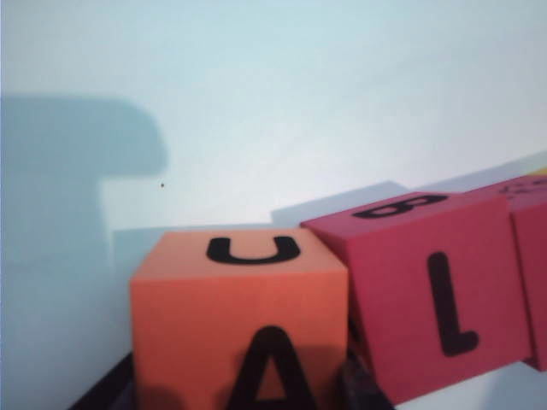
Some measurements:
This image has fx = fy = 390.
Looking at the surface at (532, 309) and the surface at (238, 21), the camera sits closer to the surface at (532, 309).
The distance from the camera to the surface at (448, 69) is 168 mm.
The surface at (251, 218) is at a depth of 155 mm.
